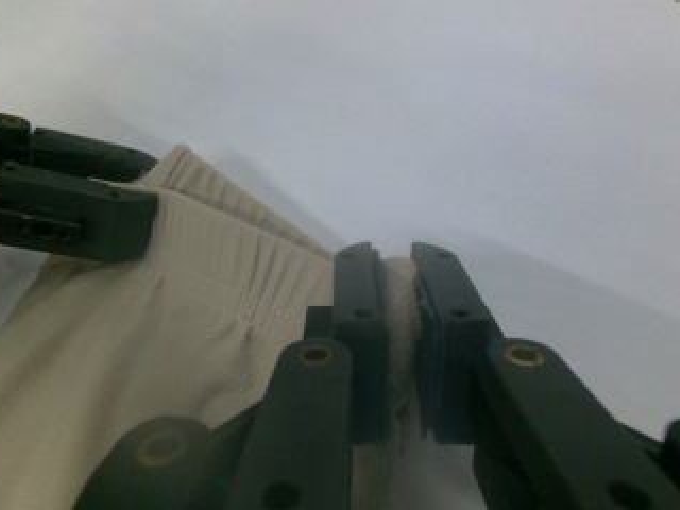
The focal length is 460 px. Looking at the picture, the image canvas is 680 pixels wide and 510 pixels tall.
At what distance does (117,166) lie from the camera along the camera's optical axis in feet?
0.53

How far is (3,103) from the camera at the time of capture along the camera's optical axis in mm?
233

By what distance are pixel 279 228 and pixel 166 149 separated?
0.08 m

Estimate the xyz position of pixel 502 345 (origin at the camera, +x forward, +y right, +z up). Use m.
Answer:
(0.070, 0.025, -0.014)

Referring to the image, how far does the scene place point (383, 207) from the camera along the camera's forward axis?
135 millimetres

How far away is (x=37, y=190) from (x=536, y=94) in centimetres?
14.6

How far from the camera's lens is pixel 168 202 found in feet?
0.45

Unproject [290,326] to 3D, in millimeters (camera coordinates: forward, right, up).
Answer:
(109, -12, -17)

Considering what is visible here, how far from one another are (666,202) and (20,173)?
16.9 cm

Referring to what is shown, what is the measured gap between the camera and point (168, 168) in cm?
14.8

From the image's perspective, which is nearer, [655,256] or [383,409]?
[383,409]

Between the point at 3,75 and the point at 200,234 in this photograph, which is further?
the point at 3,75

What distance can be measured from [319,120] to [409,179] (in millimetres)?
43

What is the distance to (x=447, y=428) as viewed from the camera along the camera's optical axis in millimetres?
78

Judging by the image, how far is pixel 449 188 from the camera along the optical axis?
131 millimetres

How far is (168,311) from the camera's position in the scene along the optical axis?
122 millimetres

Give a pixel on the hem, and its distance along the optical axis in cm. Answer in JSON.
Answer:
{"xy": [219, 243], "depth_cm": 12.7}
